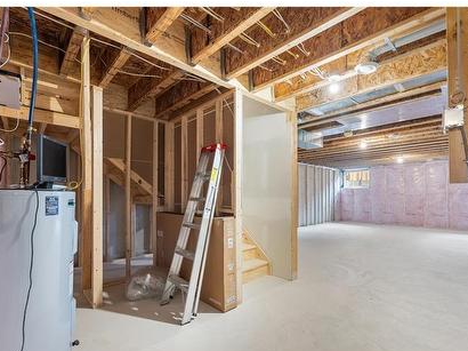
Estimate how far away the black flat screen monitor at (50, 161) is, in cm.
170.5
